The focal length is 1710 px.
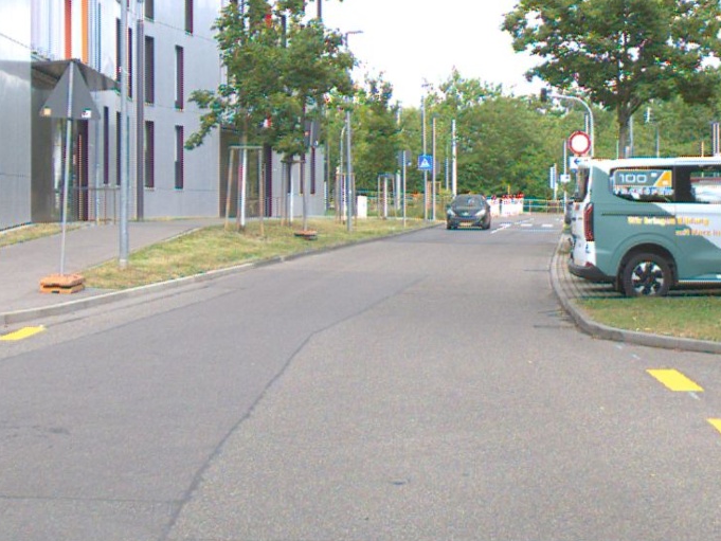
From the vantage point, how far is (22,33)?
3768 cm

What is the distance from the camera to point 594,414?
11560 mm

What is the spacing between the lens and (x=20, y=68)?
37.7m

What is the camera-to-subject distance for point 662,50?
142 feet

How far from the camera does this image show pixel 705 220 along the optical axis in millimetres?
23992

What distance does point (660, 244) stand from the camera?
24066 millimetres

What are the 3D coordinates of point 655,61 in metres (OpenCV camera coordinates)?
(7.94, -5.34, 45.68)

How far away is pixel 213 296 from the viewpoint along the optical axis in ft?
82.5

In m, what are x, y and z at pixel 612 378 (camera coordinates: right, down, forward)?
(2.00, 0.82, 13.65)

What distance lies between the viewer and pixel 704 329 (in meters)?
17.9

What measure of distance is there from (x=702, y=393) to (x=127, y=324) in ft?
29.2

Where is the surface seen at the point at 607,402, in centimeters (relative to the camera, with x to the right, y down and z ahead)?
(176, 90, 1218)

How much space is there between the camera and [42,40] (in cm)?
4088
